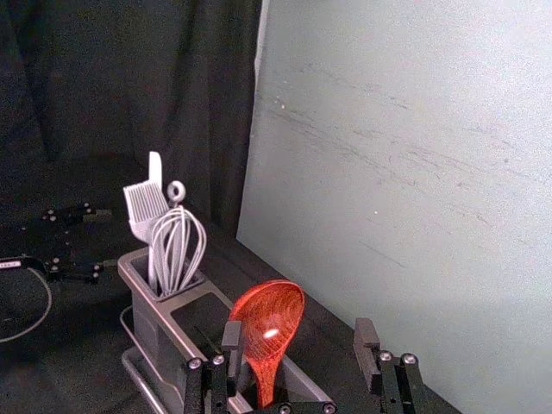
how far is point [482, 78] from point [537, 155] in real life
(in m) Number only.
0.155
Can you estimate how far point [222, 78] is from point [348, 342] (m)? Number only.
0.675
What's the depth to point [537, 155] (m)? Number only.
0.549
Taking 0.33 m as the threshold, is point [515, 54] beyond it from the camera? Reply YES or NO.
YES
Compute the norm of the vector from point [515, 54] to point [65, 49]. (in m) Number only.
0.810
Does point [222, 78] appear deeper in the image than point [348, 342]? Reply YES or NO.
YES
